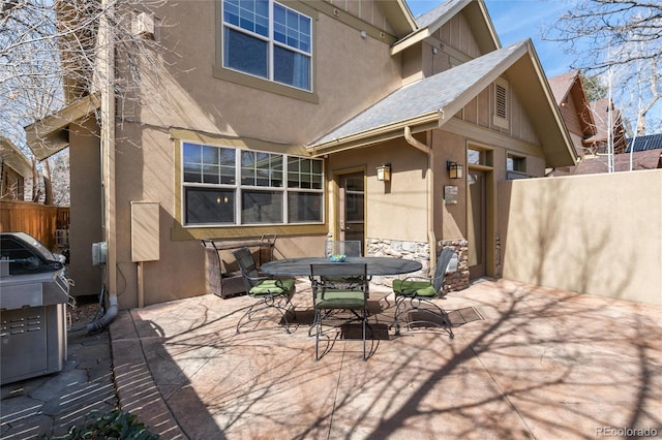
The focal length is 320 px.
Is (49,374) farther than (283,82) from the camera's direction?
No

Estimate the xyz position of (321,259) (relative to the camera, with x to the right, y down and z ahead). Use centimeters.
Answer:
(-16, 64, 516)

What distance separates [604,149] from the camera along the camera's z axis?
1667 cm

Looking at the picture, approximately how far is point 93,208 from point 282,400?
6412mm

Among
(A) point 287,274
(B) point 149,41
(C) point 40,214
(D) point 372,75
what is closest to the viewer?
(A) point 287,274

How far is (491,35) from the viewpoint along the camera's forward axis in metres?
9.91

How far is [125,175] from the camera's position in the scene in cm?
523

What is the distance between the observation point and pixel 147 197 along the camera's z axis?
5430 mm

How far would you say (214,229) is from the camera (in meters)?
6.09

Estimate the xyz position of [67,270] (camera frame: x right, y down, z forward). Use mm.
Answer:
(-5558, 1059, 6816)

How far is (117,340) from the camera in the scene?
400 cm

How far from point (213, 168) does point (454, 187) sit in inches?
181

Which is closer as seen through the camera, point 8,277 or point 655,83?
point 8,277

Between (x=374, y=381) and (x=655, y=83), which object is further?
(x=655, y=83)

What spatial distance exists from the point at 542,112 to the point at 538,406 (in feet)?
24.4

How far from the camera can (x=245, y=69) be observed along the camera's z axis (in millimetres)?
6504

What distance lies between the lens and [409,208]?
20.0 ft

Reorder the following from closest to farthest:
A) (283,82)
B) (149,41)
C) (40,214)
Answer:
1. (149,41)
2. (283,82)
3. (40,214)

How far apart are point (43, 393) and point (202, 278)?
3.09 meters

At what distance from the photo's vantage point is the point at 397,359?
3.40 meters

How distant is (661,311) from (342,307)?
5.13 m

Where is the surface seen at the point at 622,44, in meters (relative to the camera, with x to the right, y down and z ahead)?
(5.63, -3.39, 6.25)

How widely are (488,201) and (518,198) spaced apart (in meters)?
0.59
